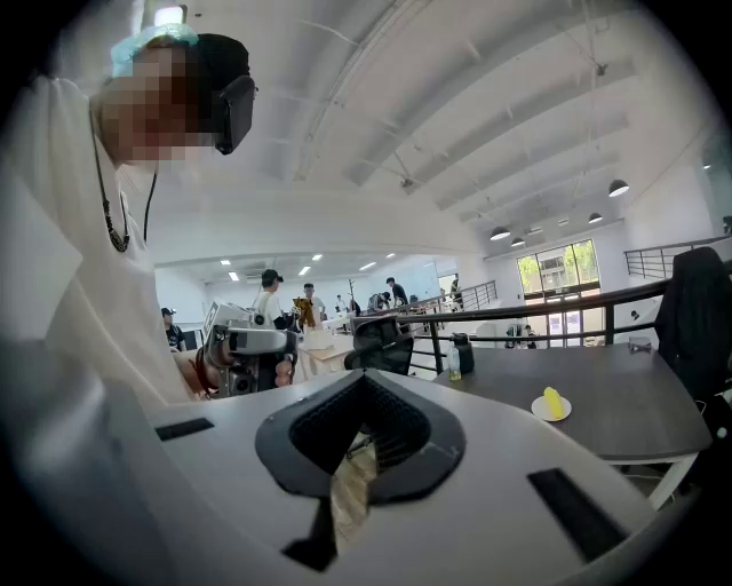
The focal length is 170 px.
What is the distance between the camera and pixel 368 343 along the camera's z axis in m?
0.720

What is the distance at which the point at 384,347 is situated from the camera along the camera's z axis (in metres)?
0.746

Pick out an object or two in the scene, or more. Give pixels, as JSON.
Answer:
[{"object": "small white plate", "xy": [540, 411]}, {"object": "table", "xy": [623, 418]}]

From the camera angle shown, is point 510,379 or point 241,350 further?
point 510,379

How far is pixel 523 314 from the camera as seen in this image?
650mm

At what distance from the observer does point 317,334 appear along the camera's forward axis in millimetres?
1676

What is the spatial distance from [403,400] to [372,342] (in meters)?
0.674

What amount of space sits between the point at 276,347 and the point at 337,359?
125.1 centimetres

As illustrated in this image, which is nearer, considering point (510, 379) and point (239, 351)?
point (239, 351)

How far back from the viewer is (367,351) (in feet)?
2.330

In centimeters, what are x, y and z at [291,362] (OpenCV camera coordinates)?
(-10.4, 9.8, 21.4)

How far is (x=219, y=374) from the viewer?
185mm

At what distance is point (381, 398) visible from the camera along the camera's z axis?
0.285 ft

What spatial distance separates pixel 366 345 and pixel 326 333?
1.093 metres

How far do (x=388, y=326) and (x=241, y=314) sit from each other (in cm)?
61.4

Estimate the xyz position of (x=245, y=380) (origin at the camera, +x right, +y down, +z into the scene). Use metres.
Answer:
(-0.159, 0.118, 0.184)

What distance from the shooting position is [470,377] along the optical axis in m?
0.659
